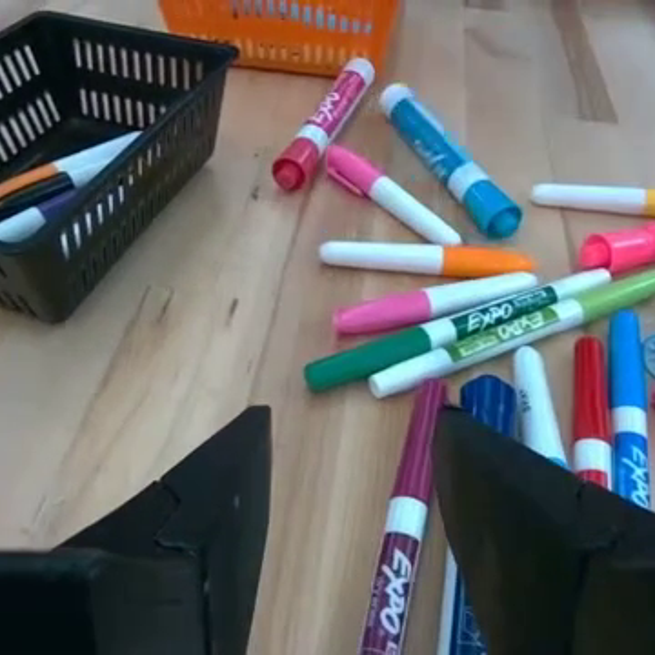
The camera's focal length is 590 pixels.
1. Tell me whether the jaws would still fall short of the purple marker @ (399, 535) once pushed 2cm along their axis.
Yes
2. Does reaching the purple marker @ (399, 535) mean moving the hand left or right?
Right
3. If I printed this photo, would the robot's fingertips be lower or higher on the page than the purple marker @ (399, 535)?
Higher
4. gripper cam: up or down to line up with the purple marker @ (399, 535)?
Down
